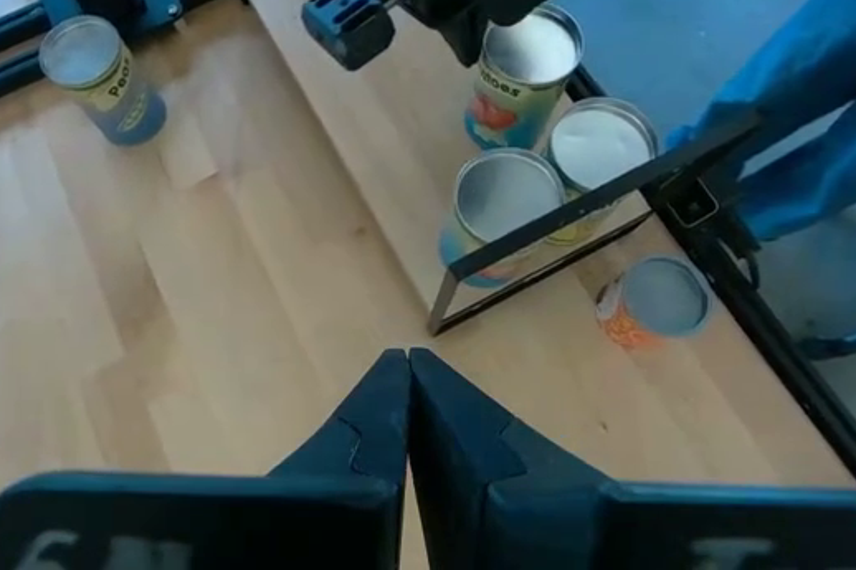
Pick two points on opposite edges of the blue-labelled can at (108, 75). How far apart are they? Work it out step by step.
True span ≈ 6.2 cm
Endpoints: (79, 105), (131, 54)
Apparent span = √((131 - 79)² + (105 - 54)²) = 73 px
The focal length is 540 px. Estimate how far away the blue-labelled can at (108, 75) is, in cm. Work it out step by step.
Depth = focal length × true span / apparent span = 540 × 6.2 / 73 = 45.9 cm
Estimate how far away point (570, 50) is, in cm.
36.4
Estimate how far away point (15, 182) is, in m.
0.520
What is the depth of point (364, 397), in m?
0.081
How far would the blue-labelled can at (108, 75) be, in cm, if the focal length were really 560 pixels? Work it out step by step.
Depth = focal length × true span / apparent span = 560 × 6.2 / 73 = 47.6 cm
